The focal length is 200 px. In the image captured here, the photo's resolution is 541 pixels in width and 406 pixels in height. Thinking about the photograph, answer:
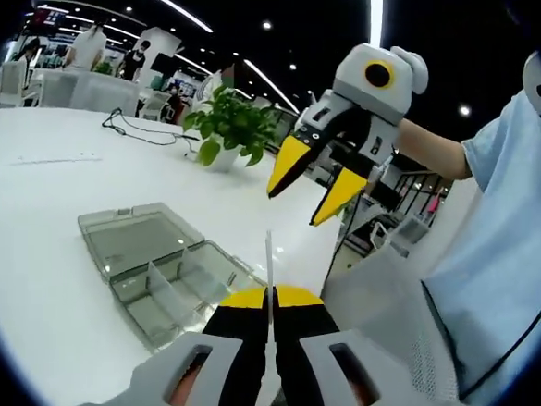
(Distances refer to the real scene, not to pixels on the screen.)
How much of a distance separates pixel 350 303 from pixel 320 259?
19.7 cm

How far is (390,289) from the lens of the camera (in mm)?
245

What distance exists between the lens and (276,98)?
5.176m

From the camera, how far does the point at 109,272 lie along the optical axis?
141 mm

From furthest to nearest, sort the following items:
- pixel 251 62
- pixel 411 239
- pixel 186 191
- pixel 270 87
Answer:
pixel 270 87, pixel 251 62, pixel 411 239, pixel 186 191

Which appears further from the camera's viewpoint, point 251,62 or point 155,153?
point 251,62

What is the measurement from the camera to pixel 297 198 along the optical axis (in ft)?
2.986

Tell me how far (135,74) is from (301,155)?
4.048 m

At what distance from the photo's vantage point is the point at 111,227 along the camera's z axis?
19.5cm

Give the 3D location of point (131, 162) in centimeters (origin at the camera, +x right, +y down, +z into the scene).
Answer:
(-36.9, -10.7, 41.6)

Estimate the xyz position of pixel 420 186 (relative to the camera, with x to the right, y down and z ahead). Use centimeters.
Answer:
(408.5, -43.4, 416.1)

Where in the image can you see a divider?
(268, 256)

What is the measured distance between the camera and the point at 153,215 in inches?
10.61

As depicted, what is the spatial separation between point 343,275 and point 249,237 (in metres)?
0.218

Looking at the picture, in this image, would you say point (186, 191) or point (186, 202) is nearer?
point (186, 202)

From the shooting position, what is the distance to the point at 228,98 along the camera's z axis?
2.048 feet

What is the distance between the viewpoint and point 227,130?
1.986 feet

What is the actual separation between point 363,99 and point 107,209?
388 millimetres
